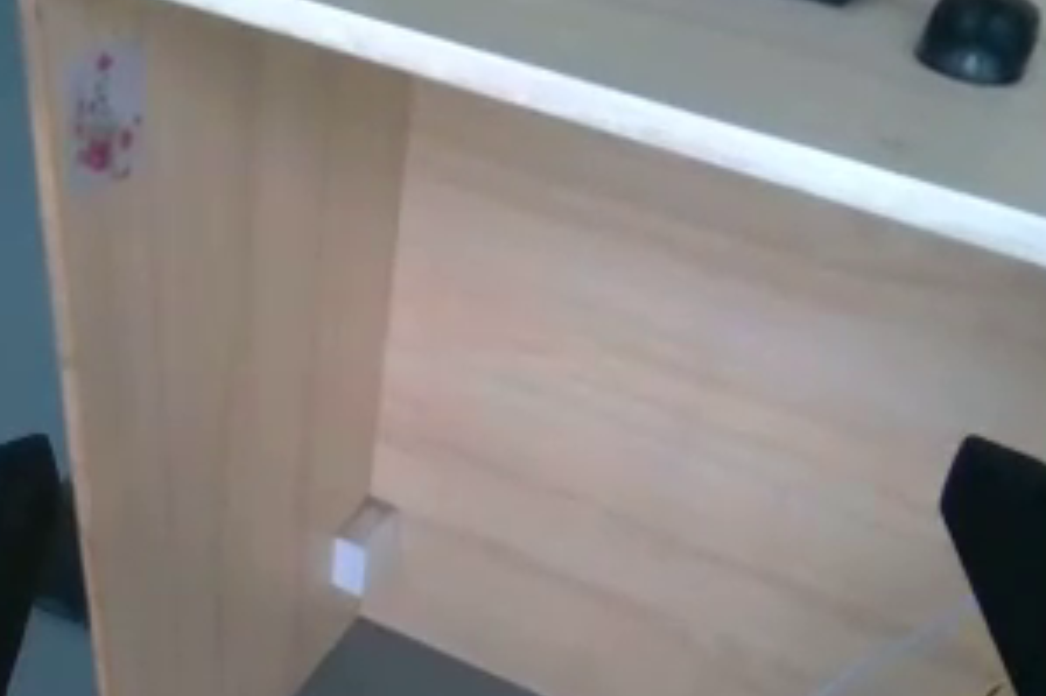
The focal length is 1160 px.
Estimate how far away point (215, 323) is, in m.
0.854
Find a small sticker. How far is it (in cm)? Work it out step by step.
Position in the image: (103, 75)
Endpoints: (104, 47), (104, 183)
Size in pixels = 183 - 47 = 136 px
Real size ≈ 7.6 cm
Distance = focal length · real size / size in pixels = 1160 · 7.6 / 136 = 64.8 cm
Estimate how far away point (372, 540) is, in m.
1.268
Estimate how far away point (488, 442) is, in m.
1.200
